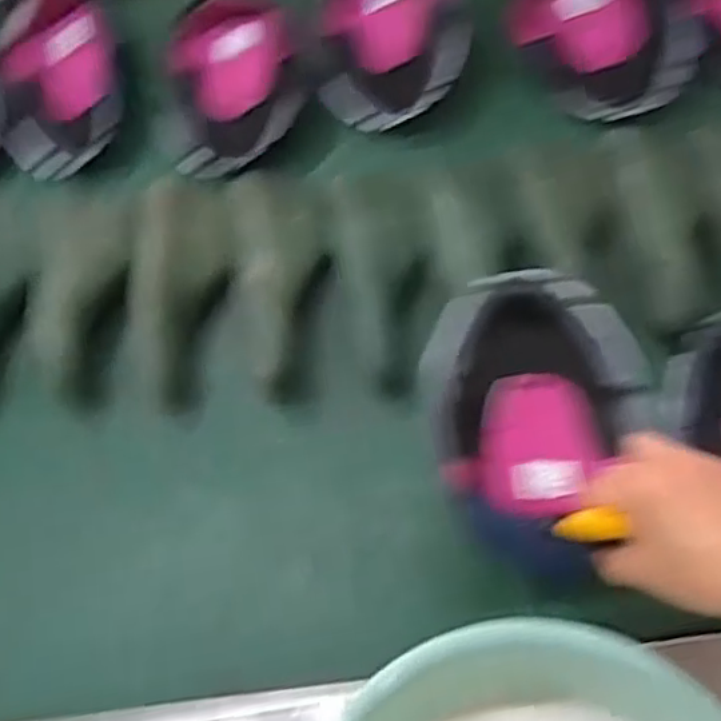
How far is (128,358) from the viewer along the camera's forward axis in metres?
0.75

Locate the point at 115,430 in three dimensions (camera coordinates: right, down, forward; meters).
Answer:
(-0.217, 0.062, 0.743)

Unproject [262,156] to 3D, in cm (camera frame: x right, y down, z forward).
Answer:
(-9.7, -20.2, 81.3)

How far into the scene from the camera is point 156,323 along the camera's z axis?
74.7 cm

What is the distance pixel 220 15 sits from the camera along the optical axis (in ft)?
2.89

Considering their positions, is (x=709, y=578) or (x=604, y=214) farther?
(x=604, y=214)

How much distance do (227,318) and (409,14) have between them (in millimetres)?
385

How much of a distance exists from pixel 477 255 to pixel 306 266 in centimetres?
16.0

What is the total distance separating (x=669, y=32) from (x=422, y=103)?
0.876ft

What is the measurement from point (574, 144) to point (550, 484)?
1.210ft

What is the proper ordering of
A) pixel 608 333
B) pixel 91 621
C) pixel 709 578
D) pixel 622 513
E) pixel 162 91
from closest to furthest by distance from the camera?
pixel 709 578
pixel 622 513
pixel 608 333
pixel 91 621
pixel 162 91

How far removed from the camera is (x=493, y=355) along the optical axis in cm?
58.9

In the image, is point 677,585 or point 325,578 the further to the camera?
point 325,578

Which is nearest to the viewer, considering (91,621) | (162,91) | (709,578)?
(709,578)

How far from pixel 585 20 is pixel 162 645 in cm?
71.8

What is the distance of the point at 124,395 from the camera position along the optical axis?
2.456 feet

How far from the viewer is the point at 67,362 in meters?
0.75

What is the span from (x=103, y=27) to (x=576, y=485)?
0.69 meters

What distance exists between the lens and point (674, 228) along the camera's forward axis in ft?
2.38

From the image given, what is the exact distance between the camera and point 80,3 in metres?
0.90

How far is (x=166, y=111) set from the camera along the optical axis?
87.1 centimetres

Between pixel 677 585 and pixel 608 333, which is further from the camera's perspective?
pixel 608 333

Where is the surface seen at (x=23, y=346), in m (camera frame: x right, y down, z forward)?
(-0.304, -0.013, 0.758)
